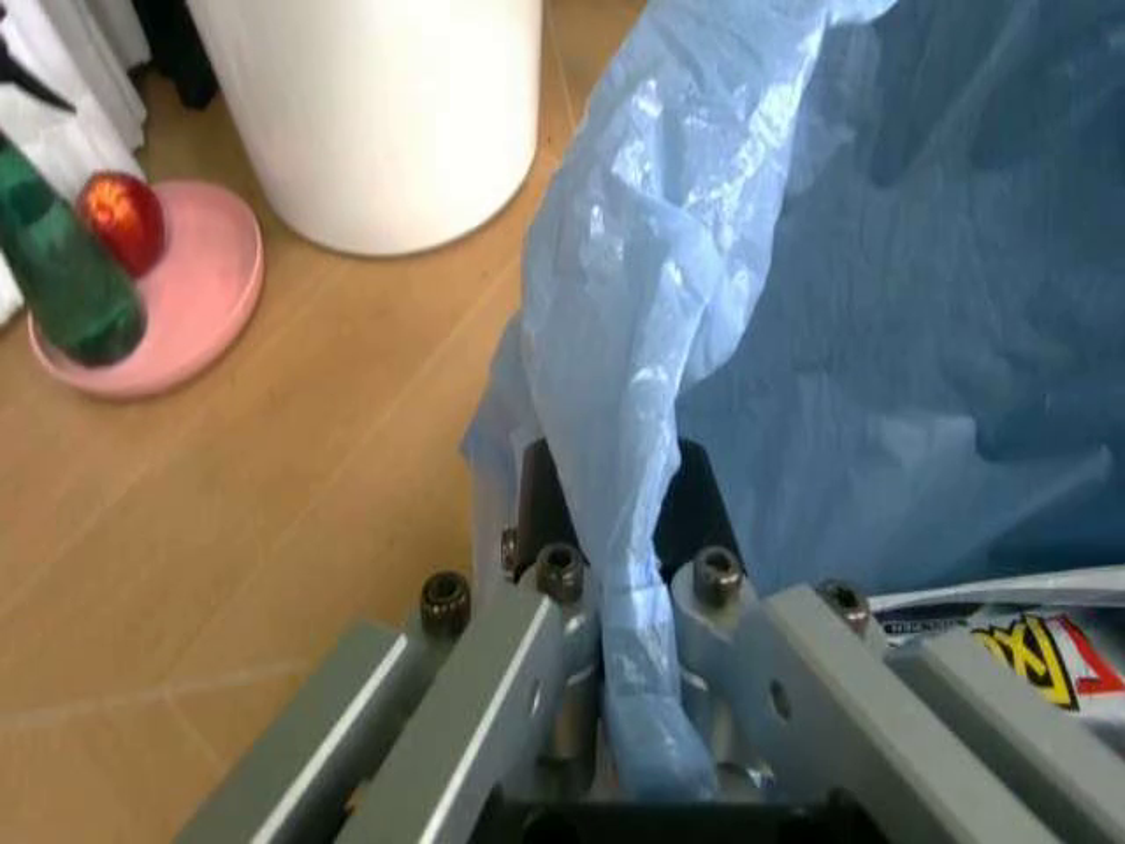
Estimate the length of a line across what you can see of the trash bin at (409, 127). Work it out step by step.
Physical span: about 30.1 cm
Endpoints: (238, 127), (535, 127)
Apparent span = 535 - 238 = 297 px
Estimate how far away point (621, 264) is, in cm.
9.6
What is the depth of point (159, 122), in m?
0.69
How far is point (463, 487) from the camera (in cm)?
50.1
